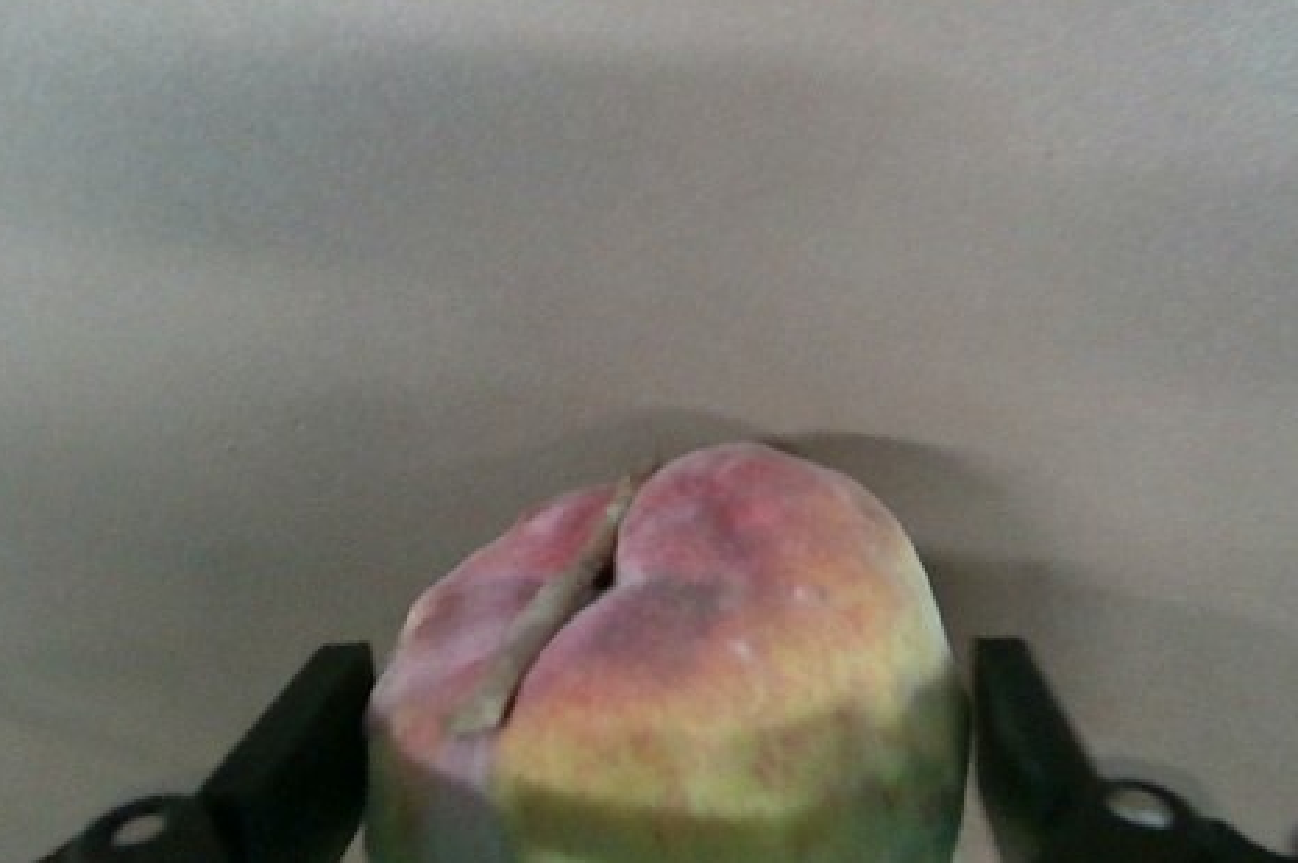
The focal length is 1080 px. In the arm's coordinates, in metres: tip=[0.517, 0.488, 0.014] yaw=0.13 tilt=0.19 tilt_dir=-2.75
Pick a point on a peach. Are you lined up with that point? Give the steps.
Peach: pixel (675, 705)
Where the gripper would land: (676, 669)
Error right in the picture ≈ 0.010 m
Error up in the picture ≈ 0.021 m (as if seen from straight overhead; perspective puts the point's pixel below the landing spot)
Picture right, in the arm's axes = (cos(yaw), sin(yaw)) = (cos(0.13), sin(0.13)) = (0.992, 0.130)
Picture up, in the arm's axes = (-sin(yaw), cos(yaw)) = (-0.130, 0.992)
Move = error right × picture right + error up × picture up = 0.010 × (0.992, 0.130) + 0.021 × (-0.130, 0.992) = (0.007, 0.022) m
New position = tip + move = (0.517, 0.488) + (0.007, 0.022) = (0.524, 0.510) m
Distance to move = √(0.007² + 0.022²) = 0.023 m
Lined up (within 0.02 m)? 0.023 ≥ 0.02, so no
